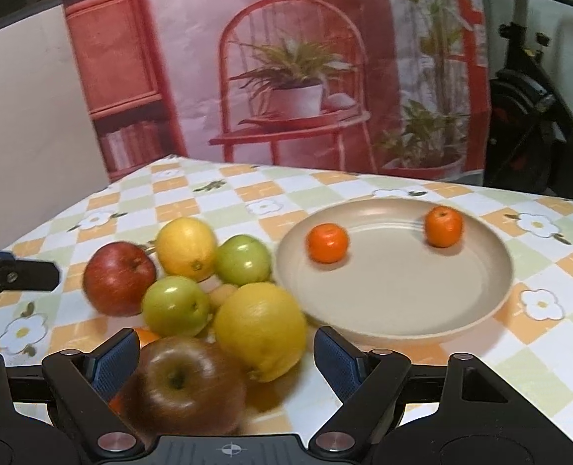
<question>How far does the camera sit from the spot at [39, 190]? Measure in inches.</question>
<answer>42.8 in</answer>
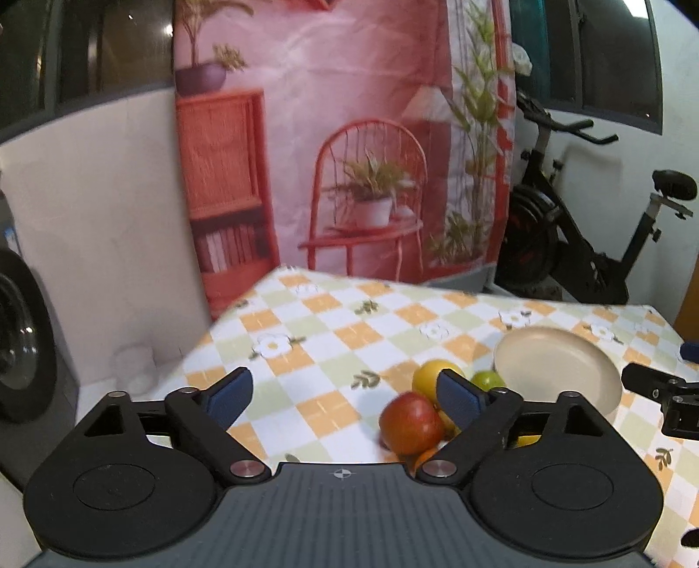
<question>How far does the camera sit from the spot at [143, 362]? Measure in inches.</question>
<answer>41.1 in</answer>
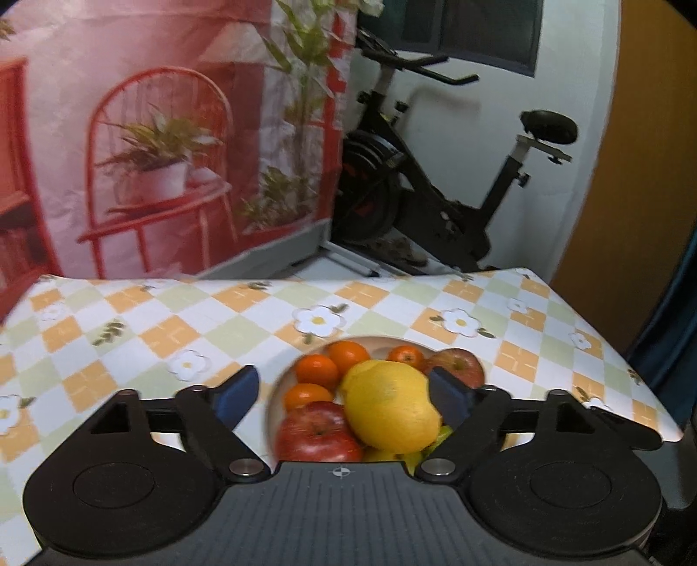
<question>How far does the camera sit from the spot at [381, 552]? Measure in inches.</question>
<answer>1.5 in</answer>
